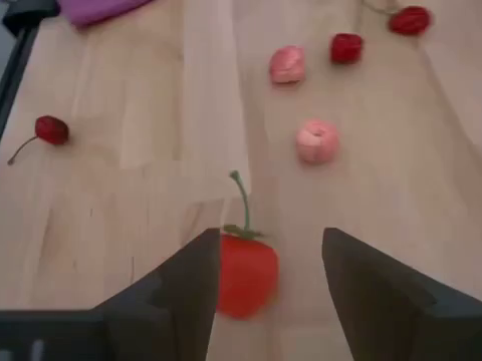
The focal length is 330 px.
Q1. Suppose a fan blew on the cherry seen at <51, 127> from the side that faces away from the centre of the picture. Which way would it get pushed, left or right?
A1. right

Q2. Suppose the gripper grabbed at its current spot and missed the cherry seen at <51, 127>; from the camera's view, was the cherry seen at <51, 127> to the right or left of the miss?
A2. left

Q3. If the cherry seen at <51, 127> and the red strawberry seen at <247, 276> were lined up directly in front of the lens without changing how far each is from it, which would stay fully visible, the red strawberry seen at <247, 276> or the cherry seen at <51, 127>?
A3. the red strawberry

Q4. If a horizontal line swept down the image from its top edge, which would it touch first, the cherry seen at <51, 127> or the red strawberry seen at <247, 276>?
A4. the cherry

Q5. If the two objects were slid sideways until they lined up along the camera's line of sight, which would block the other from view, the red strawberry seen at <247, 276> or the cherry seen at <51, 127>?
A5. the red strawberry

